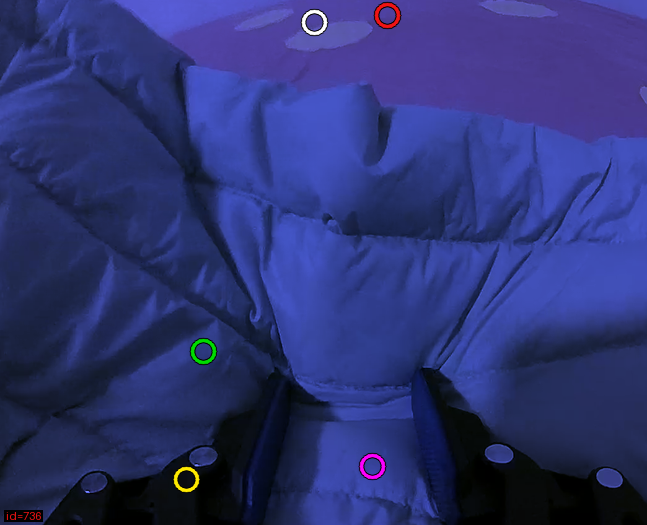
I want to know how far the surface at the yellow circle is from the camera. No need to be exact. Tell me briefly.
Maybe 65 millimetres.

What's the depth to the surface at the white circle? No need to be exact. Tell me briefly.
The depth is 438 millimetres.

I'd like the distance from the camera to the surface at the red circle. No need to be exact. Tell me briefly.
The camera is 396 millimetres from the surface at the red circle.

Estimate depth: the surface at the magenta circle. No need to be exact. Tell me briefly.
Somewhere near 91 millimetres.

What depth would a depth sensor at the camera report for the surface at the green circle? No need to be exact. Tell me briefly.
It's 107 millimetres away.

